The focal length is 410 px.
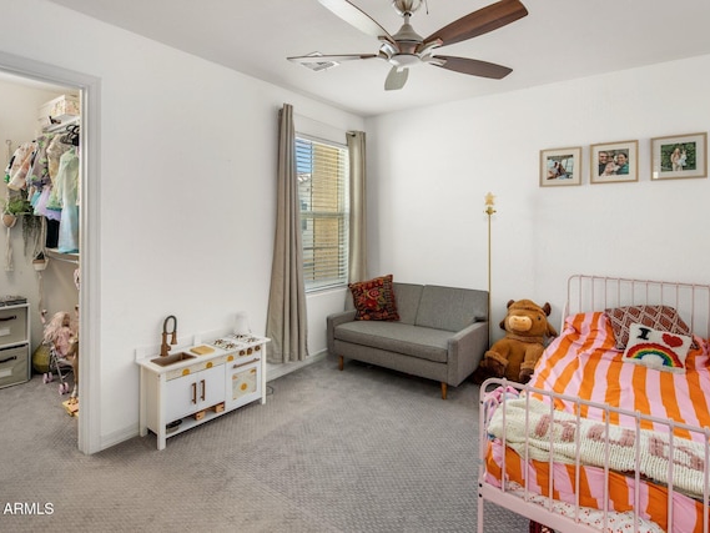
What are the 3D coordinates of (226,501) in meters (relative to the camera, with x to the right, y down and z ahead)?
(-0.65, 1.18, 2.10)

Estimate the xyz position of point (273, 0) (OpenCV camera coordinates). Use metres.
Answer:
(-0.44, -1.45, 2.26)

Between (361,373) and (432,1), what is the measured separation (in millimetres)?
3025

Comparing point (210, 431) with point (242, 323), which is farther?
point (242, 323)

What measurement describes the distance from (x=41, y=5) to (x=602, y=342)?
4.14m

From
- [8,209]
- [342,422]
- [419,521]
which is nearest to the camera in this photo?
[419,521]

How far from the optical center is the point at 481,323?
12.1 ft

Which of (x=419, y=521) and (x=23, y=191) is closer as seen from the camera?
(x=419, y=521)

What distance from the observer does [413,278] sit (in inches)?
177

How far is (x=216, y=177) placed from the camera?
320 cm

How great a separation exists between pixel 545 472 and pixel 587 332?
198 centimetres

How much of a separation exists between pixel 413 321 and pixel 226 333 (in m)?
1.80

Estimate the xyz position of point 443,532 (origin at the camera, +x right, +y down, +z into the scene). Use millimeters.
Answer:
(404, 1208, 1869)

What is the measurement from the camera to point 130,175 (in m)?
2.68

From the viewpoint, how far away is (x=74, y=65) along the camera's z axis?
2.42 m

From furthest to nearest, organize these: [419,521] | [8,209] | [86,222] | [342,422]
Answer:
[8,209], [342,422], [86,222], [419,521]

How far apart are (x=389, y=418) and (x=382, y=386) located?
2.04 feet

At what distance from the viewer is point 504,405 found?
1.64m

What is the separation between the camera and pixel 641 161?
3.22 m

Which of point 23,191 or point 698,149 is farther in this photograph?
point 23,191

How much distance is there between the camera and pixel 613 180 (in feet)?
10.9

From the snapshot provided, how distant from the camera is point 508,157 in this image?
3.84 metres

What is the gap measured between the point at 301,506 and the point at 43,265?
3352 mm
